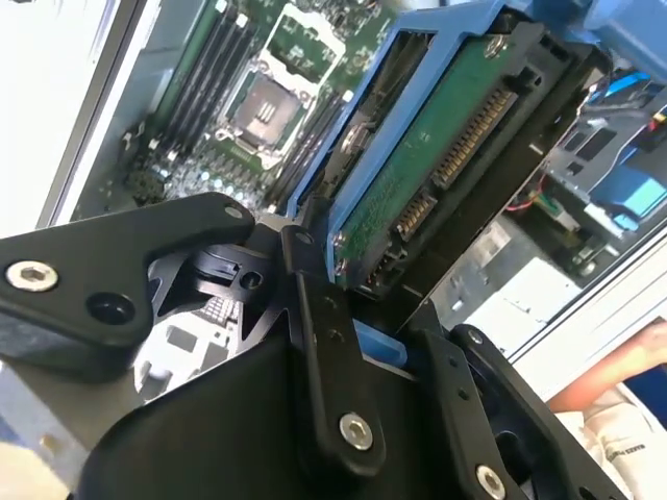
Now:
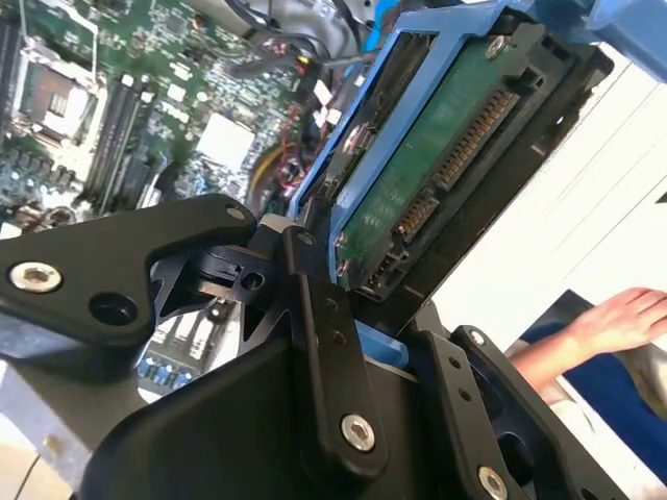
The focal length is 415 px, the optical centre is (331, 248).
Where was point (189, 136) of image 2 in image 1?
hidden
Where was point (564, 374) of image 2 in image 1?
[626, 380]
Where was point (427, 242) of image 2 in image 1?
moved
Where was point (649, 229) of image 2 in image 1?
out of view
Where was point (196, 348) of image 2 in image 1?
hidden
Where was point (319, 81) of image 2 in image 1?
hidden
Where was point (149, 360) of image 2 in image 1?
hidden
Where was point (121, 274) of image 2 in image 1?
on the gripper
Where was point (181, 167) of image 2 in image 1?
hidden
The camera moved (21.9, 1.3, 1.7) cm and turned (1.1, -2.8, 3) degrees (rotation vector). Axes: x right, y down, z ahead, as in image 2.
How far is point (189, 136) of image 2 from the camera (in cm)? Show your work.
In image 1: hidden, so can't triangulate
Estimated depth ≈ 42.9 cm
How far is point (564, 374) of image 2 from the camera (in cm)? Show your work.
In image 1: (626, 380)
Lens distortion: small
Without the rotation = (626, 380) rotated by (-1.1, 2.8, -3) degrees = (667, 377)
Shift in x = 667 - 564 = 103 px
Pixels from centre = 667 - 331 = 336 px
Depth = (focal length · move right - pixels from centre · move ahead) / shift = (415 · 21.9 - 336 · 1.7) / 103 = (9088.5 - 571.2) / 103 = 8517.3 / 103 = 82.7 cm
